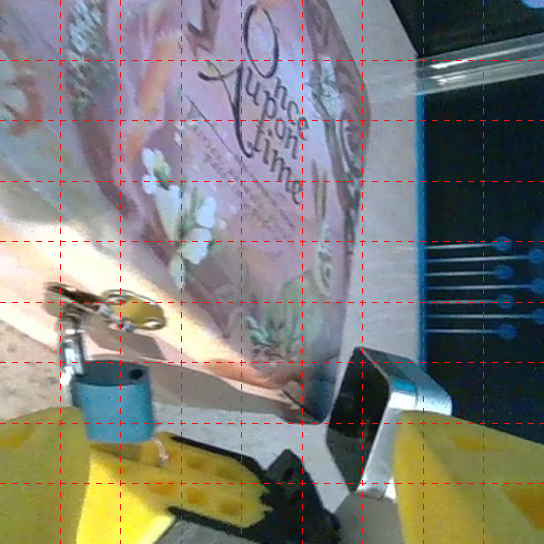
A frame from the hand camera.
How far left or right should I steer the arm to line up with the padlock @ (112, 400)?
left 1.5 inches
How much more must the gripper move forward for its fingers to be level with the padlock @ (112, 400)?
2.5 inches
